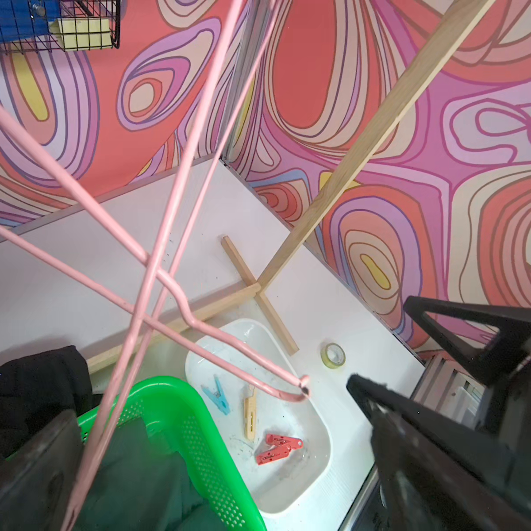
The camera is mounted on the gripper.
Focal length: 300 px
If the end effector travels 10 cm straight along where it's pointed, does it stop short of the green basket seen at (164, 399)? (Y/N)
Y.
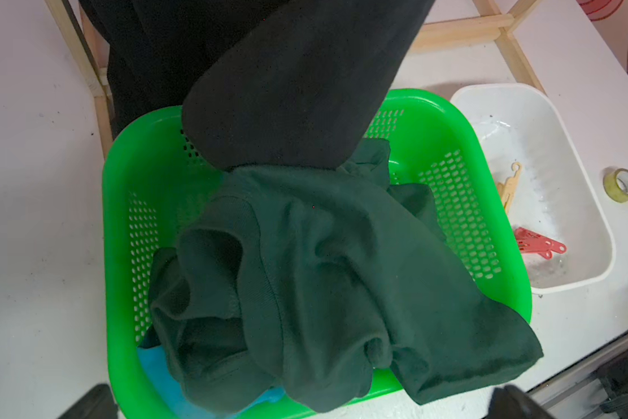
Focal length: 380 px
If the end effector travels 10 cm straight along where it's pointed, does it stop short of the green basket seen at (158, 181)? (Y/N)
Y.
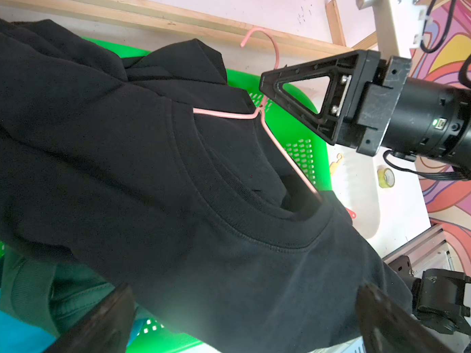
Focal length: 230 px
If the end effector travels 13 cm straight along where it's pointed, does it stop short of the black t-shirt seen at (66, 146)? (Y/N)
N.
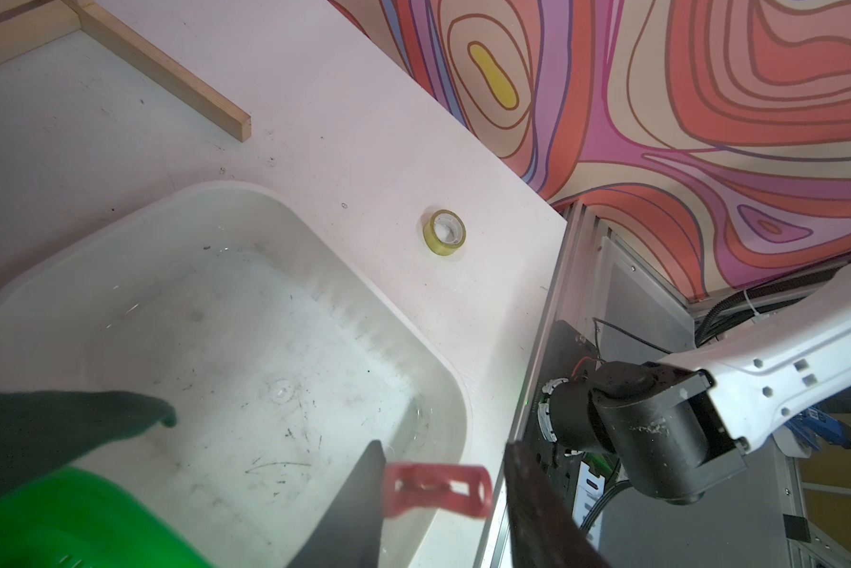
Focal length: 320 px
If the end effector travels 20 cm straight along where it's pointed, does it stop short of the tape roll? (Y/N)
Y.
